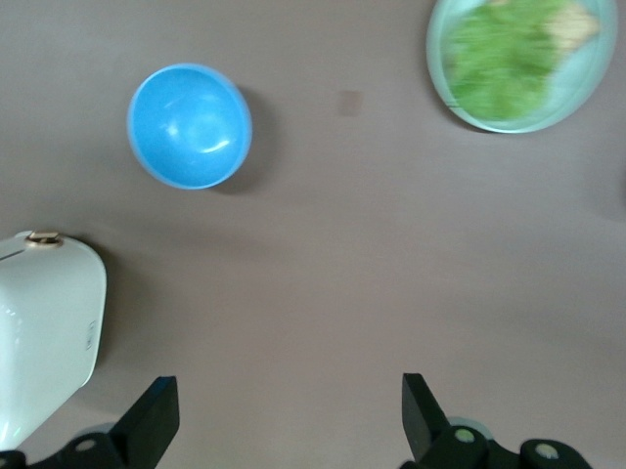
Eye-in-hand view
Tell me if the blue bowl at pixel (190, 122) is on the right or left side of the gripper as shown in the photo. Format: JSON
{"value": "left"}
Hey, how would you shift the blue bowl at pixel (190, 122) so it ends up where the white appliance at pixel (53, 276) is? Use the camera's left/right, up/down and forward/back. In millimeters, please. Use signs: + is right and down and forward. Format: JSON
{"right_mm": -139, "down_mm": 185, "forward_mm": -44}
